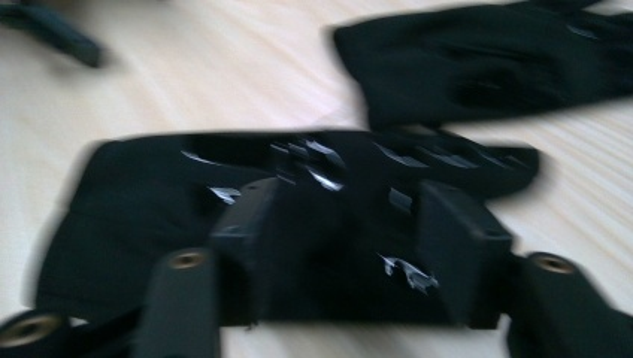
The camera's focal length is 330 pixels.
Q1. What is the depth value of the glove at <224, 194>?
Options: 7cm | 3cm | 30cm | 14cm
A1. 14cm

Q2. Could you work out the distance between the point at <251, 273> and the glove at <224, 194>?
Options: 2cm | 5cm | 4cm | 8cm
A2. 8cm

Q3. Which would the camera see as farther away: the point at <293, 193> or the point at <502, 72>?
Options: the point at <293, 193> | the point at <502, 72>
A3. the point at <502, 72>

